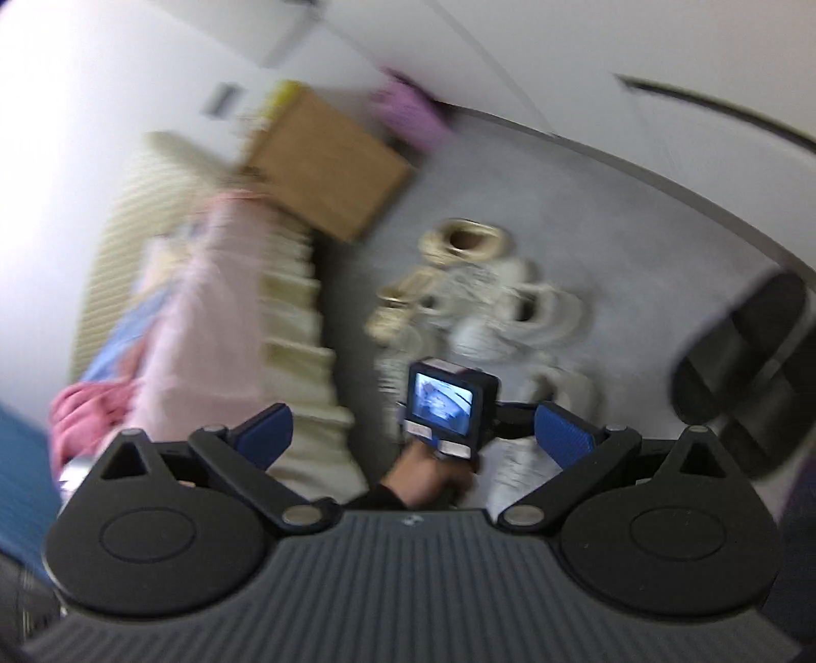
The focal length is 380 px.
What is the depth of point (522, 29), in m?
0.422
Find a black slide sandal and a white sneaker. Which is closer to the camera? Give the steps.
Black slide sandal: pixel (727, 357), depth ≈ 37.9 cm
White sneaker: pixel (531, 314), depth ≈ 71.8 cm
Compare the depths: 37.9 < 71.8
Answer: black slide sandal
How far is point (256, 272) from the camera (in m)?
1.056
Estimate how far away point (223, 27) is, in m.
1.129
